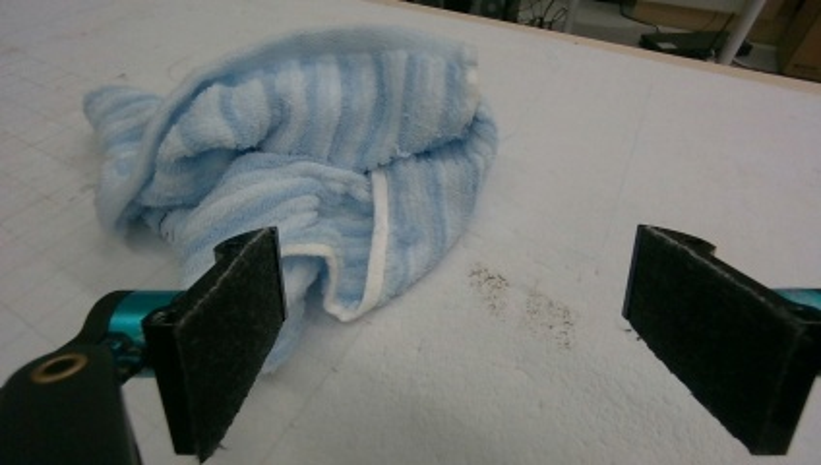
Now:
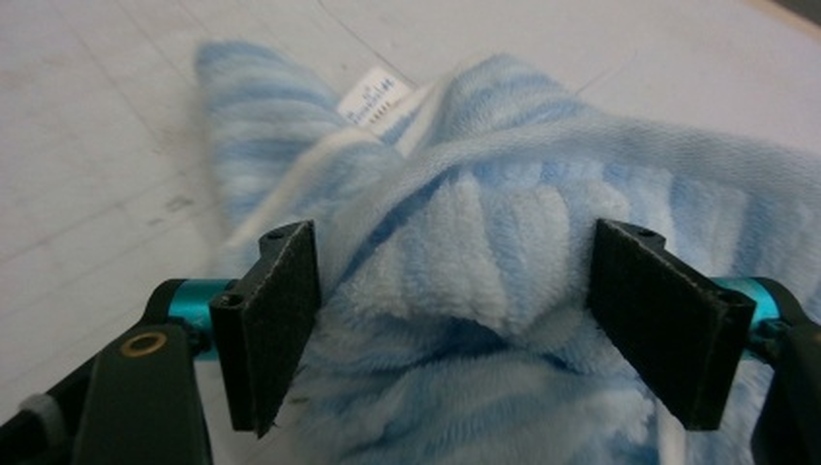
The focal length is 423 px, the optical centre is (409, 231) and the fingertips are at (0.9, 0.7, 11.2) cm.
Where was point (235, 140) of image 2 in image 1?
[116, 132]
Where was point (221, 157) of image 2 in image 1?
[109, 145]
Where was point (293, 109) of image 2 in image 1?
[144, 104]
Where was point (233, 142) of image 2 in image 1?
[115, 133]
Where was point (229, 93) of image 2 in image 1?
[107, 111]
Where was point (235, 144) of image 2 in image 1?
[116, 134]
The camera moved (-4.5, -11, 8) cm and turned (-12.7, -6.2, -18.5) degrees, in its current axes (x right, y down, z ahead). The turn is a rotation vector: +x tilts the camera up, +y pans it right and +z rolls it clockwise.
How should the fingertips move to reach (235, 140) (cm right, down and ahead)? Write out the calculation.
Same point in image 1: (116, 132)
Lens distortion: small
With the camera's turn undone = (116, 132) rotated by (12.7, 6.2, 18.5) degrees = (215, -50)
Disparity in y = -50 - 140 = -190 px
Pixels from centre = -50 - 231 = -281 px
Depth = (focal length · move down - pixels from centre · move ahead) / disparity = (423 · (-11) - (-281) · 8) / (-190) = (-4653 - (-2248)) / (-190) = -2405 / (-190) = 12.7 cm
Right of the camera = (x - centre x) · depth / focal length = (235 - 409) · 12.7 / 423 = -5.2 cm
Down from the camera = (y - centre y) · depth / focal length = (140 - 231) · 12.7 / 423 = -2.7 cm
From the fingertips = (right, down, depth) - fingertips = (-5.2, -2.7, 12.7) - (0.9, 0.7, 11.2) = (-6.1, -3.4, 1.5) cm
Between the fingers? no
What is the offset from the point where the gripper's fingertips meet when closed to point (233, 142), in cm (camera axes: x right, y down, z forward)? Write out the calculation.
Same point in image 1: (115, 133)
Lens distortion: small
With the camera's turn undone = (115, 133) rotated by (12.7, 6.2, 18.5) degrees = (214, -49)
Disparity in y = -49 - 142 = -191 px
Pixels from centre = -49 - 231 = -280 px
Depth = (focal length · move down - pixels from centre · move ahead) / disparity = (423 · (-11) - (-280) · 8) / (-191) = (-4653 - (-2240)) / (-191) = -2413 / (-191) = 12.6 cm
Right of the camera = (x - centre x) · depth / focal length = (233 - 409) · 12.6 / 423 = -5.2 cm
Down from the camera = (y - centre y) · depth / focal length = (142 - 231) · 12.6 / 423 = -2.7 cm
From the fingertips = (right, down, depth) - fingertips = (-5.2, -2.7, 12.6) - (0.9, 0.7, 11.2) = (-6.1, -3.4, 1.4) cm
Between the fingers? no
